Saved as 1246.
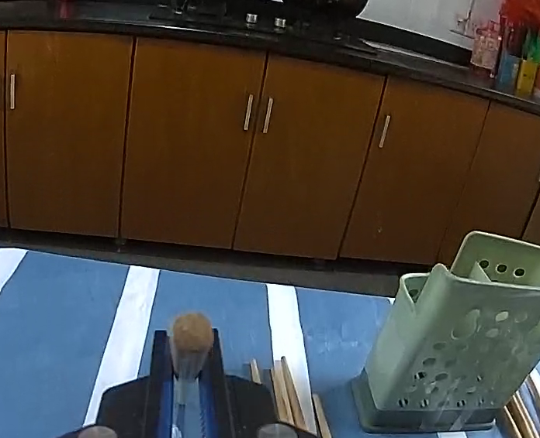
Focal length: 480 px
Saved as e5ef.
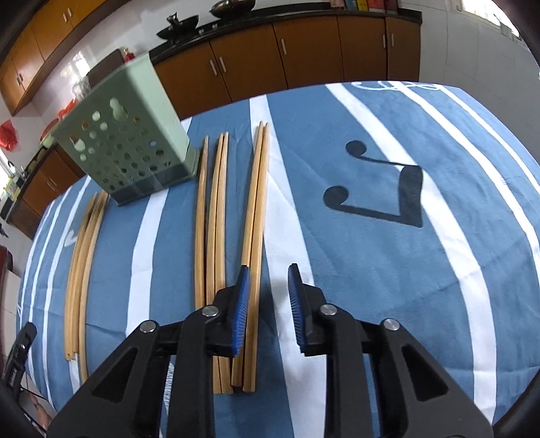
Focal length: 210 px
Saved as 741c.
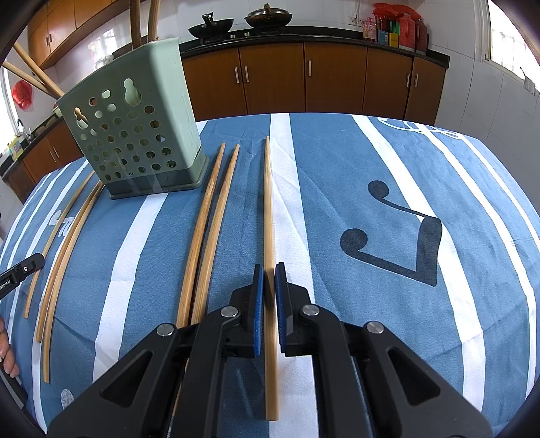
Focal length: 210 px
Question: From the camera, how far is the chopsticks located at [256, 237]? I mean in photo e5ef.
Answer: ~0.5ft

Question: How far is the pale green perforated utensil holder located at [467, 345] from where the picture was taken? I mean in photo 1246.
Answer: ~0.9ft

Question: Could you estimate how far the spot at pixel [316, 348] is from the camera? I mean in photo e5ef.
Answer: ~0.2ft

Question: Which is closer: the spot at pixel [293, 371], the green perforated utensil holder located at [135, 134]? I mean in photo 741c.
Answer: The spot at pixel [293, 371]

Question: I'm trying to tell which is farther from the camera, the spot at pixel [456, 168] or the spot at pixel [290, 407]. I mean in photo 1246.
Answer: The spot at pixel [456, 168]

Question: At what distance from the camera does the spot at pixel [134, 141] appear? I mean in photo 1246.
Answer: ~4.4ft

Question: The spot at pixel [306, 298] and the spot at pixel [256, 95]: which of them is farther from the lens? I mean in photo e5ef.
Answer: The spot at pixel [256, 95]

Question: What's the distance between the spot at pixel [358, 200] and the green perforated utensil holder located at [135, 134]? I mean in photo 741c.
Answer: ~0.7ft

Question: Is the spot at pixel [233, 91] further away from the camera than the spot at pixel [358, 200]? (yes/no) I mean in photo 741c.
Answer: Yes

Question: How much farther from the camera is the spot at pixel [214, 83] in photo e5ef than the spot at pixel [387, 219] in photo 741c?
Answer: 2.9ft

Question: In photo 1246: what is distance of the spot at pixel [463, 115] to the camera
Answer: ~4.9ft

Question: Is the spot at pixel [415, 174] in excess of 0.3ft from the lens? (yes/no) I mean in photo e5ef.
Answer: Yes

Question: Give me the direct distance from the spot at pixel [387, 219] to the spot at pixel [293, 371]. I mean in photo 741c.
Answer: ~0.4ft

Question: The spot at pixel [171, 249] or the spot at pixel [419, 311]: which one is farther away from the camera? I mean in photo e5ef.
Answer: The spot at pixel [171, 249]

